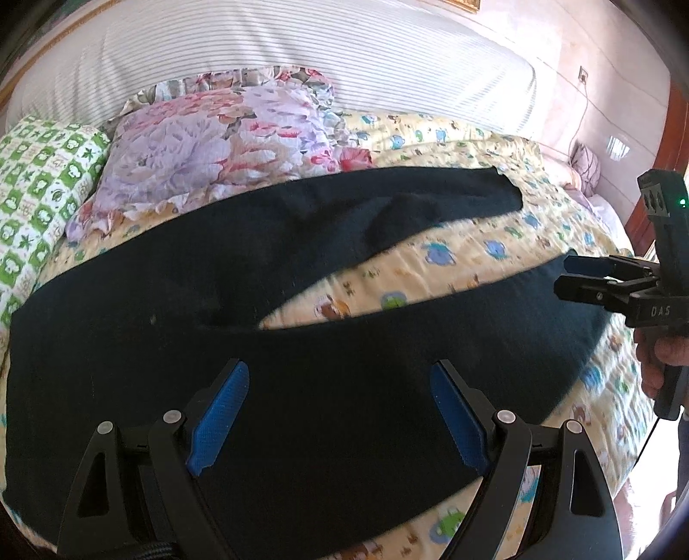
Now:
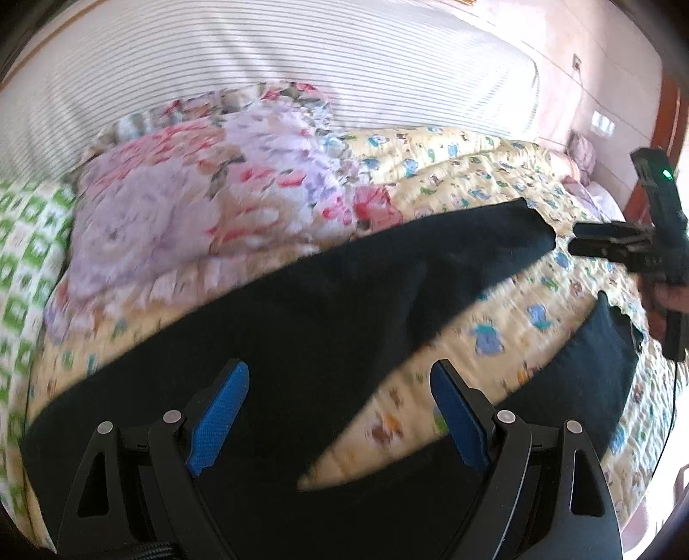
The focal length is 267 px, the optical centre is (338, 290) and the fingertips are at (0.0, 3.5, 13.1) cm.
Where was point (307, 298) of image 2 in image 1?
[285, 206]
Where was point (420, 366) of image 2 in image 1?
[373, 266]
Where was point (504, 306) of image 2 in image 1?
[460, 235]
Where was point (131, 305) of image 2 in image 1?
[146, 213]
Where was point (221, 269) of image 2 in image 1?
[225, 190]
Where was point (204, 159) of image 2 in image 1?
[224, 113]
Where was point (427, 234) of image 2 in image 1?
[395, 178]
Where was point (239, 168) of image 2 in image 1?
[250, 121]
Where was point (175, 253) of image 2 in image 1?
[190, 177]
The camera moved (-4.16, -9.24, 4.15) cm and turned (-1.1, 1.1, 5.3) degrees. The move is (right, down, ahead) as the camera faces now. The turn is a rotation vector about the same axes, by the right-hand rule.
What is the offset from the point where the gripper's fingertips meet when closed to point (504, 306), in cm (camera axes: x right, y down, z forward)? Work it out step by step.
Match in image 1: (460, 235)
Lens distortion: too large to triangulate
Estimated depth ≈ 22.6 cm
Right of the camera ≈ 16.4 cm
Down from the camera ≈ 1.6 cm
Offset = (right, down, depth) - fingertips = (16.4, 1.6, 22.6) - (0.0, 3.5, 13.1) = (16.4, -1.9, 9.5) cm
Between the fingers? no
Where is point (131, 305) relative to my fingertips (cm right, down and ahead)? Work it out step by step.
Match in image 1: (146, 213)
Lens distortion: too large to triangulate
Estimated depth ≈ 20.7 cm
Right of the camera ≈ -20.8 cm
Down from the camera ≈ 1.6 cm
Offset = (right, down, depth) - fingertips = (-20.8, 1.6, 20.7) - (0.0, 3.5, 13.1) = (-20.8, -1.9, 7.6) cm
Between the fingers? no
